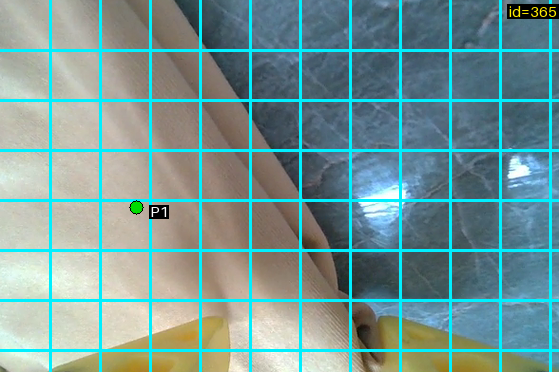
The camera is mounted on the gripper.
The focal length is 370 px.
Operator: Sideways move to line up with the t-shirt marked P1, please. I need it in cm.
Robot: Left by 4.3 cm
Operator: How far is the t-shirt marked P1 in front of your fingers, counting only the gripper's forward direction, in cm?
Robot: Roughly 1.5 cm
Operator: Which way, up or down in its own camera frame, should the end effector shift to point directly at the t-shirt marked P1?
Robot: Up
